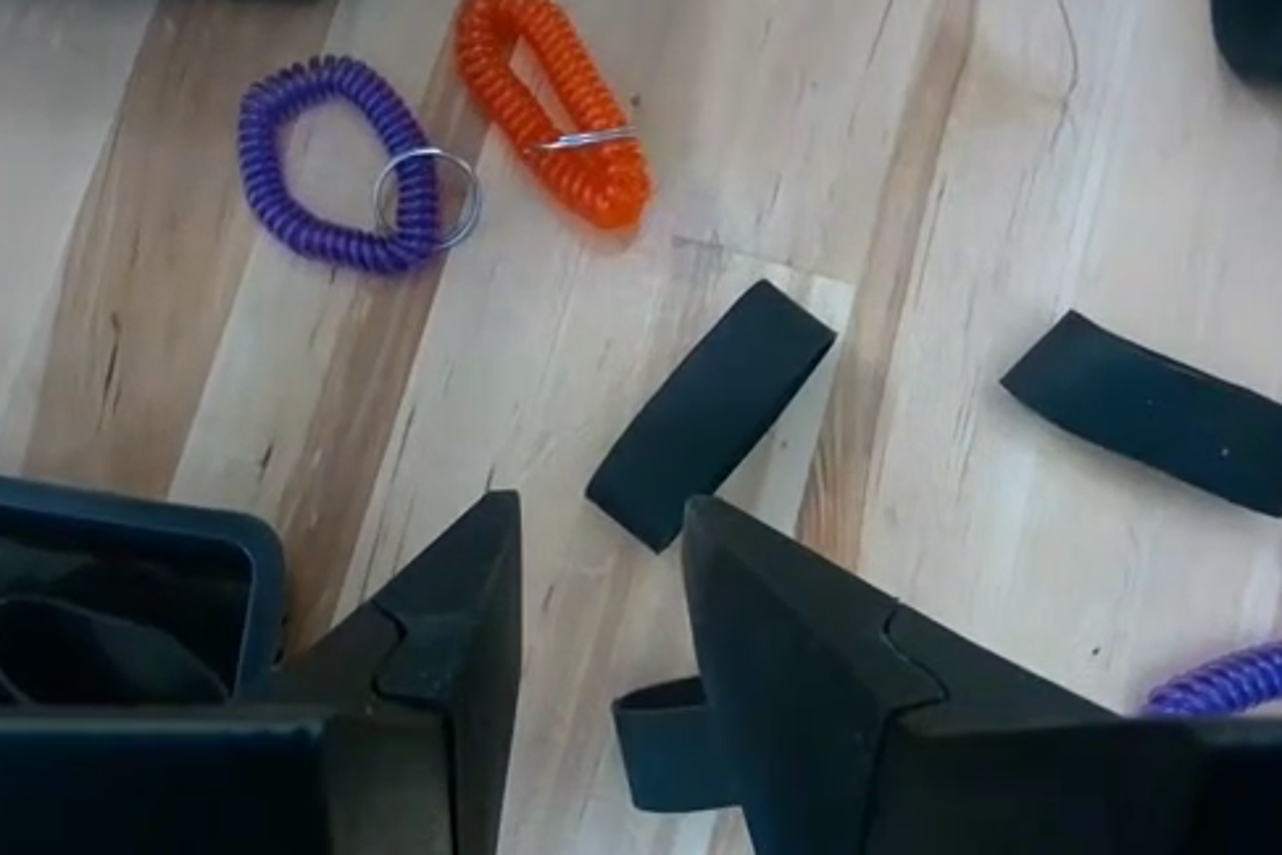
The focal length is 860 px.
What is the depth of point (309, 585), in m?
0.18
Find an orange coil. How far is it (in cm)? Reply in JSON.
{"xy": [598, 177], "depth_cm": 17.9}
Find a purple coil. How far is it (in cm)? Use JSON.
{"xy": [306, 85], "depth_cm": 19.4}
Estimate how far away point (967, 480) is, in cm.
17.6
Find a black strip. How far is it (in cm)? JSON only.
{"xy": [1201, 427], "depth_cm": 15.8}
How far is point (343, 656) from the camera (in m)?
0.07
